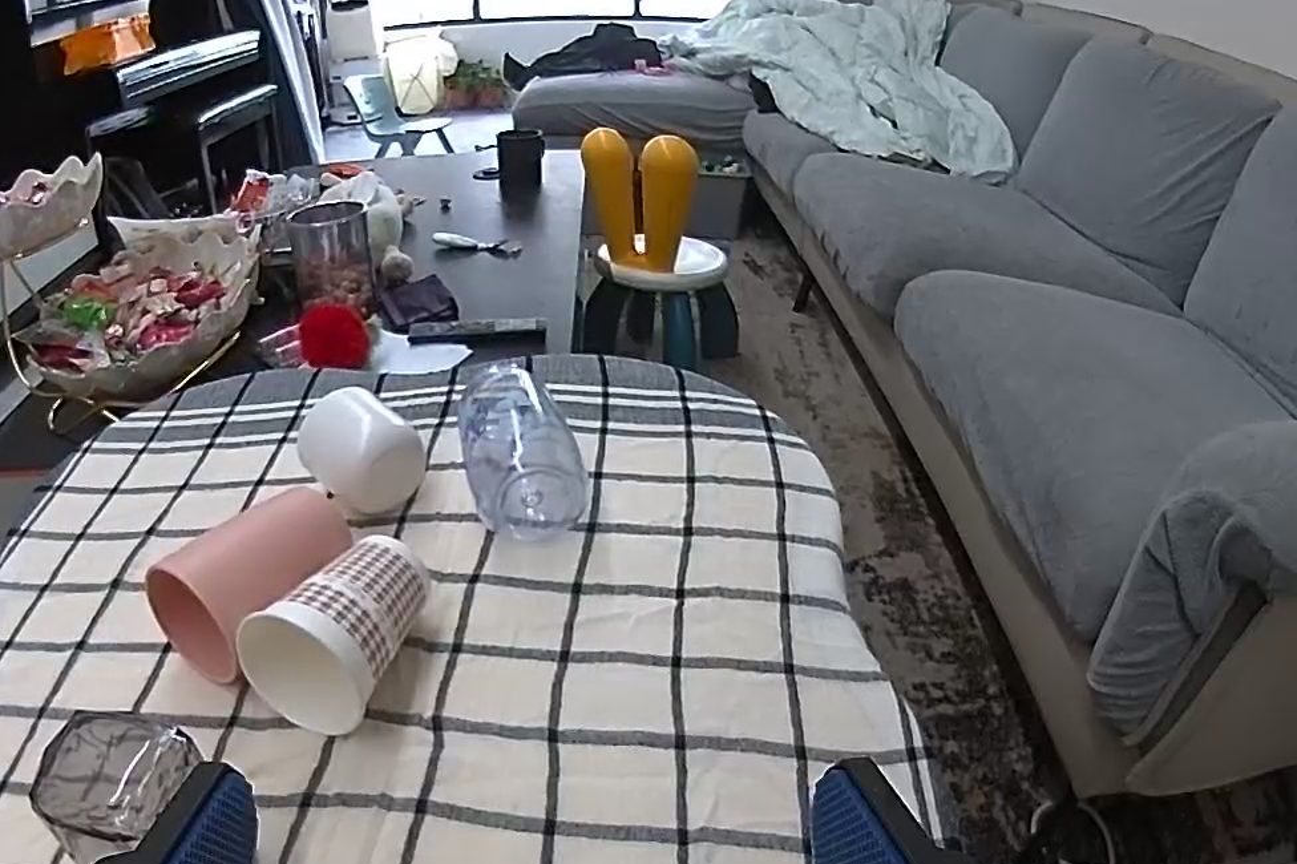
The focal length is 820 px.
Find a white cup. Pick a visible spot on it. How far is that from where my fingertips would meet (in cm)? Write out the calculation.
Where the fingertips would meet: at (539, 779), depth ≈ 12.9 cm
White cup: at (362, 451), depth ≈ 49.0 cm
Ahead = object depth − fingertip depth = 49.0 − 12.9 = 36.1 cm
Right of the fingertips ≈ -10.5 cm
Down from the fingertips ≈ -9.8 cm
Straight-line distance = √(ahead² + right² + down²) = √(36.1² + (-10.5)² + (-9.8)²) = 38.9 cm
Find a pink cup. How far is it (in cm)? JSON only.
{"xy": [251, 558], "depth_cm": 40.5}
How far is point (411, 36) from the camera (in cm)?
404.5
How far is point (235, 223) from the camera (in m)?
0.905
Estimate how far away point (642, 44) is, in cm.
253.0
